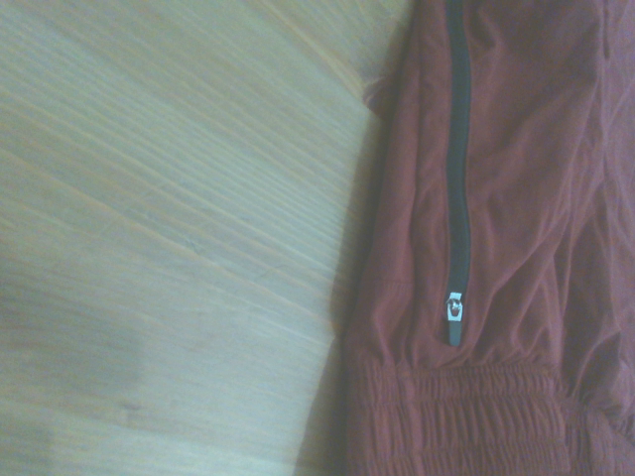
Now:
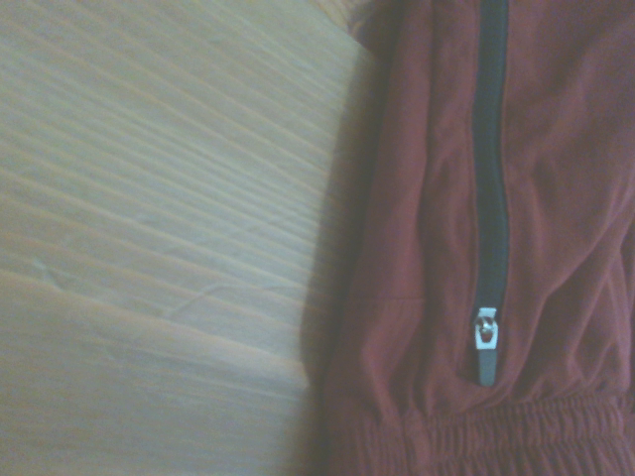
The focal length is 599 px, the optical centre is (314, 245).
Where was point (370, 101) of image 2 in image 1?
[376, 149]
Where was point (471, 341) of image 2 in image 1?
[444, 315]
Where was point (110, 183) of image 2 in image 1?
[224, 193]
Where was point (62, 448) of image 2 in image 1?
[194, 354]
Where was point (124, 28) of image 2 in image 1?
[235, 99]
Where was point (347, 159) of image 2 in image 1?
[361, 186]
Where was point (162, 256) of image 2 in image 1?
[250, 240]
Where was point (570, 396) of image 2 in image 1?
[514, 358]
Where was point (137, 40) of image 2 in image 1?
[241, 107]
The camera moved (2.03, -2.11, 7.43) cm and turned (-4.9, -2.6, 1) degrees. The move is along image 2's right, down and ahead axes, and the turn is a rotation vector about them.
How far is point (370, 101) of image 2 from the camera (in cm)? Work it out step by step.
Same point in image 1: (376, 149)
Lens distortion: small
With the camera's turn undone = (376, 149) rotated by (4.9, 2.6, -1) degrees = (403, 94)
Shift in x = 403 - 370 = 33 px
Pixels from centre = 403 - 314 = 89 px
Depth = (focal length * move right - pixels from centre * move ahead) / shift = (599 * 2.03 - 89 * 7.43) / 33 = (1215.97 - 661.27) / 33 = 554.7 / 33 = 16.8 cm
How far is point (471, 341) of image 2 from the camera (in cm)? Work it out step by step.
Same point in image 1: (444, 315)
Lens distortion: small
With the camera's turn undone = (444, 315) rotated by (4.9, 2.6, -1) degrees = (473, 261)
Shift in y = 261 - 341 = -80 px
Pixels from centre = 261 - 245 = 16 px
Depth = (focal length * move down - pixels from centre * move ahead) / shift = (599 * (-2.11) - 16 * 7.43) / (-80) = (-1263.89 - 118.88) / (-80) = -1382.77 / (-80) = 17.3 cm
